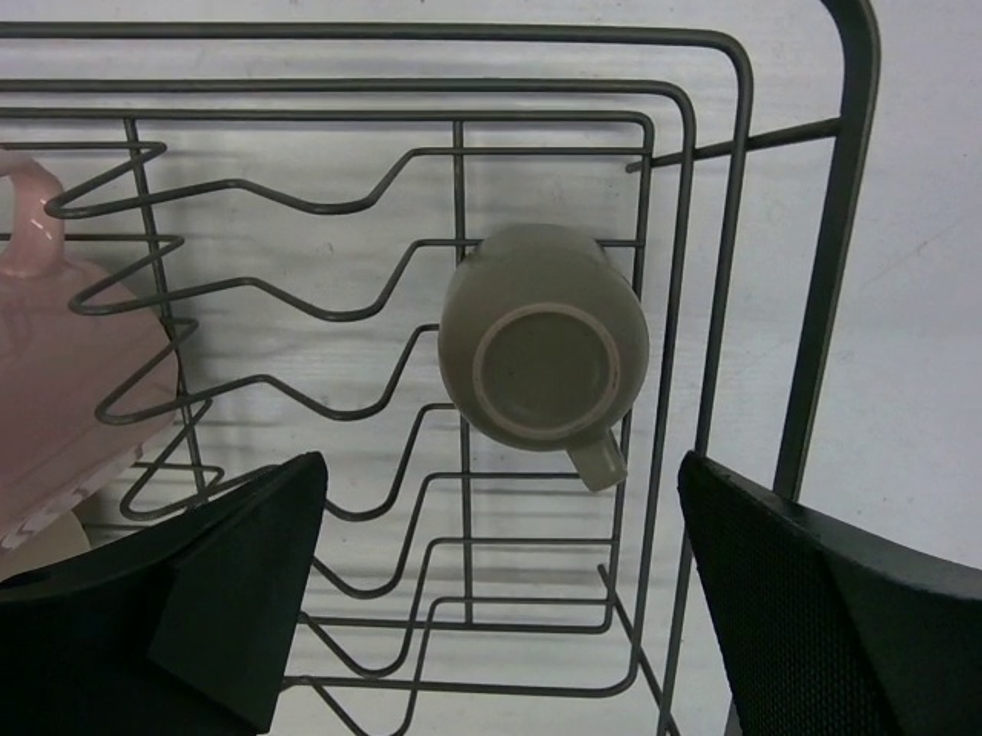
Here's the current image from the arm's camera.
Prompt: Suppose the pale beige cup @ (543, 328) stays put and the pink cup @ (63, 359) is blown toward it. Would the pink cup @ (63, 359) drift to the right in the photo?
Response: yes

Prompt: Which way could the pink cup @ (63, 359) slide in the image and risk hitting the pale beige cup @ (543, 328), right or left?
Response: right

